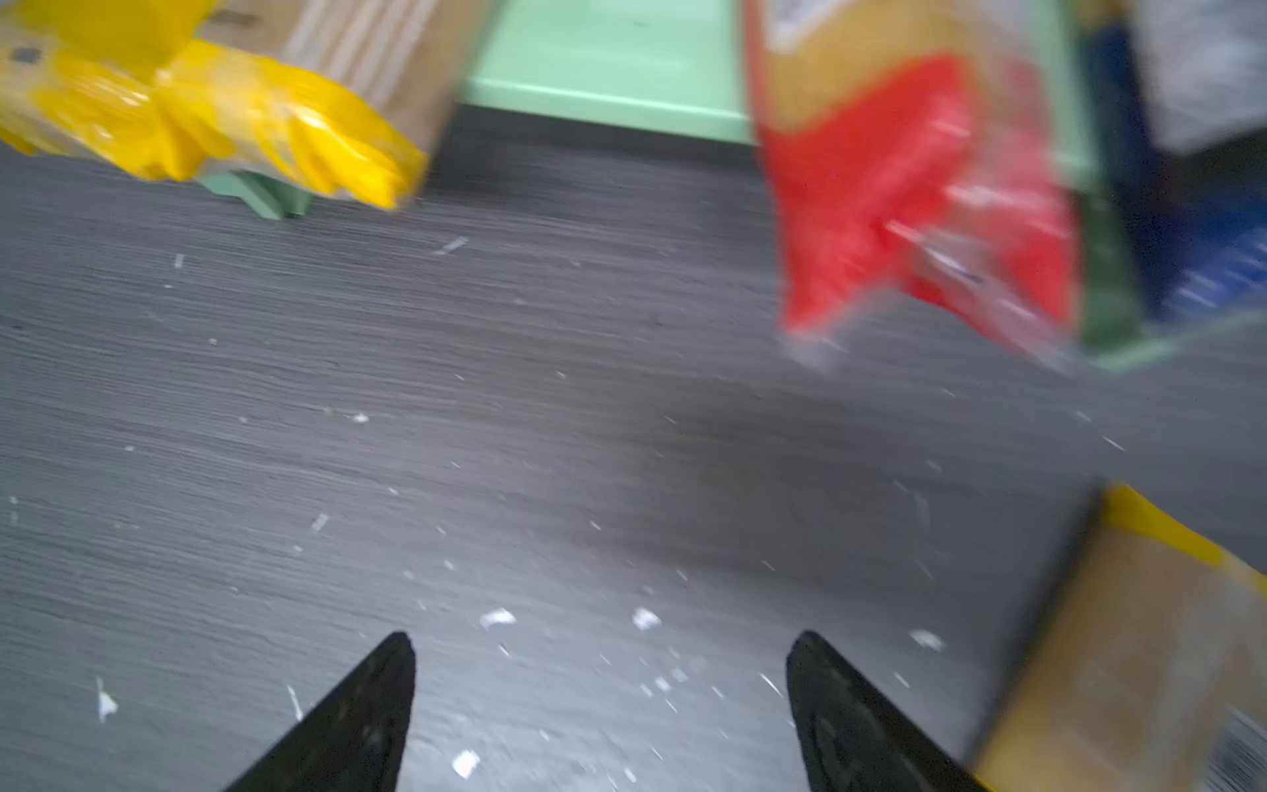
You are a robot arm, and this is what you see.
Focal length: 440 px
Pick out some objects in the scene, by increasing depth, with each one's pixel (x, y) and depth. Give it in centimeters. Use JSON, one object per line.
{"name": "red plastic package", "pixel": [904, 144], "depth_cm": 9.7}
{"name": "brown package", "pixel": [821, 57], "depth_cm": 11.5}
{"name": "yellow plastic package", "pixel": [352, 98], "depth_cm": 12.4}
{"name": "brown package", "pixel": [408, 60], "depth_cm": 13.4}
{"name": "light green shelf", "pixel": [672, 66], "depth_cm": 15.8}

